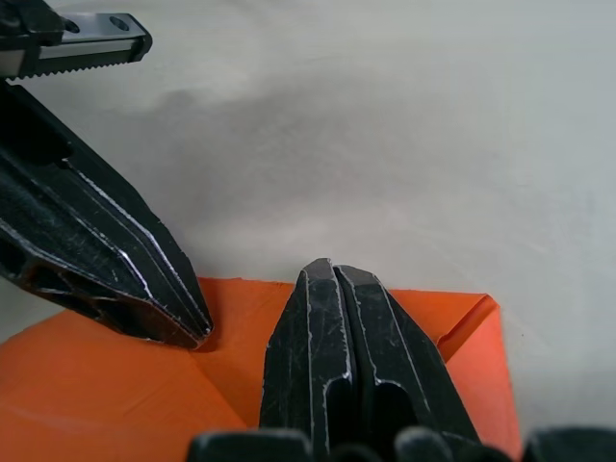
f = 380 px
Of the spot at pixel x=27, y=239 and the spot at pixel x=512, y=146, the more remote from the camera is the spot at pixel x=512, y=146.
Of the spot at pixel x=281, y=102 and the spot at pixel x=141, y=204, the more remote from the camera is the spot at pixel x=281, y=102.
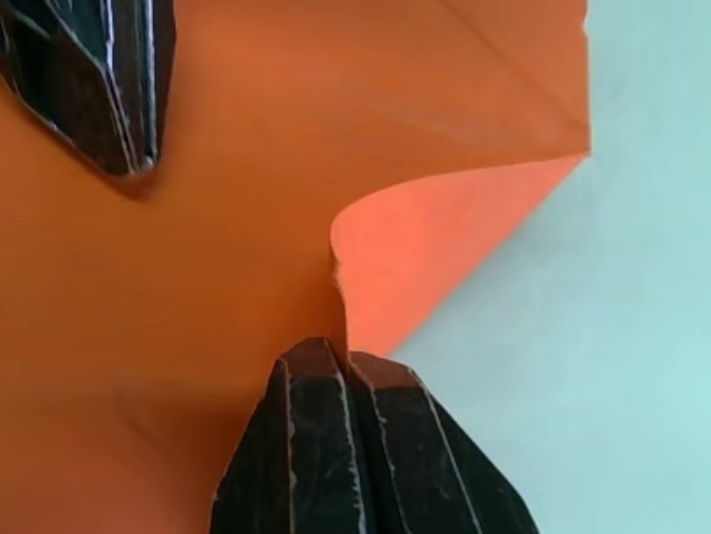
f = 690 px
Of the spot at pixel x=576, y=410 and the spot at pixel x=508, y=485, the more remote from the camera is the spot at pixel x=576, y=410.
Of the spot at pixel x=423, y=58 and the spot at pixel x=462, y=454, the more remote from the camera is the spot at pixel x=423, y=58.
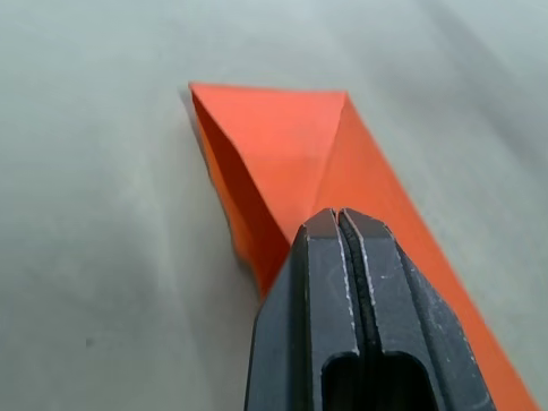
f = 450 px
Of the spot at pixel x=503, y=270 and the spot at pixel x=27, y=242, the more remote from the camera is the spot at pixel x=503, y=270.
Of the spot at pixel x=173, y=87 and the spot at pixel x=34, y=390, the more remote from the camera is the spot at pixel x=173, y=87.
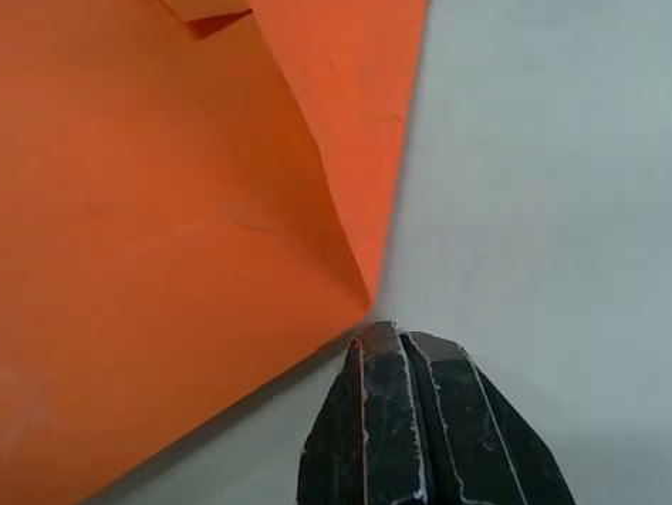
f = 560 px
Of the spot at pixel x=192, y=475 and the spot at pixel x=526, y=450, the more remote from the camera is the spot at pixel x=192, y=475.
